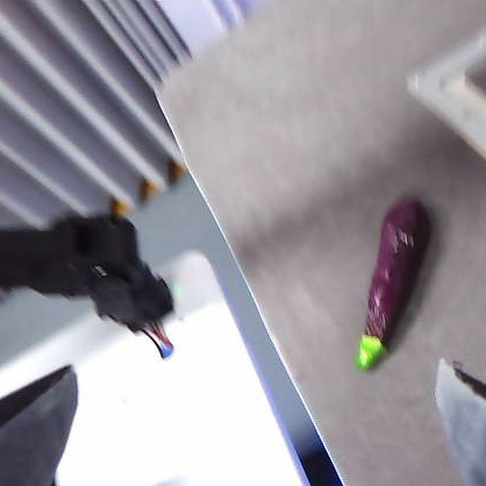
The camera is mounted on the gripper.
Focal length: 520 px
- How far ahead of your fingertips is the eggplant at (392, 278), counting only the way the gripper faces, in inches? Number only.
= 13.1
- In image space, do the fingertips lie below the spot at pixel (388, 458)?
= no
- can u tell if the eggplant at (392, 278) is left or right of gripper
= right
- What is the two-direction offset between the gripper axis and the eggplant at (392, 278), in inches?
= 4.5 to the right / 3.9 down
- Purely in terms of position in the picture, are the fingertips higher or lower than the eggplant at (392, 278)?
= lower
